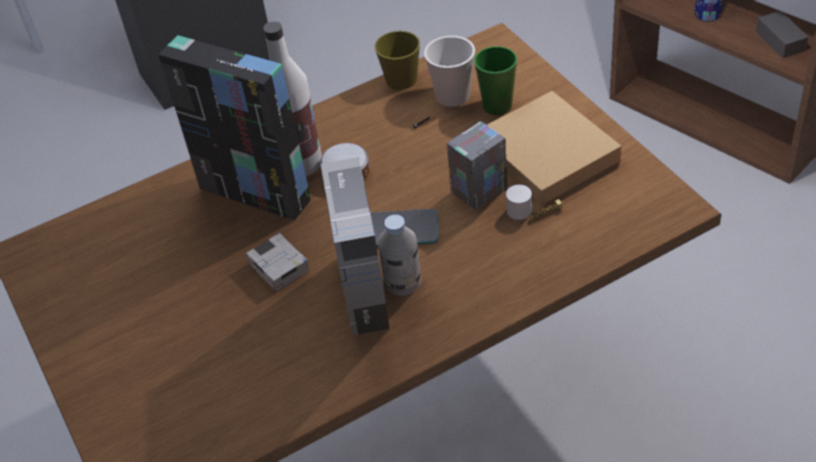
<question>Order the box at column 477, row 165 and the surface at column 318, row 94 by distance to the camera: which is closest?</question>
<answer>The box at column 477, row 165</answer>
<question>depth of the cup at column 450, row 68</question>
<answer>About 205 centimeters</answer>
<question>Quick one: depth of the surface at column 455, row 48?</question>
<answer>About 212 centimeters</answer>
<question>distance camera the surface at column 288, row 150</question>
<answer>About 187 centimeters</answer>
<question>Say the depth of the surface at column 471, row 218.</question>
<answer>About 193 centimeters</answer>
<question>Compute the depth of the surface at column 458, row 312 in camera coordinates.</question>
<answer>About 179 centimeters</answer>
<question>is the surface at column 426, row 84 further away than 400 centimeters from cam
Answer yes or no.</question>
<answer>No</answer>
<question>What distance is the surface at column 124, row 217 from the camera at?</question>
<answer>About 200 centimeters</answer>
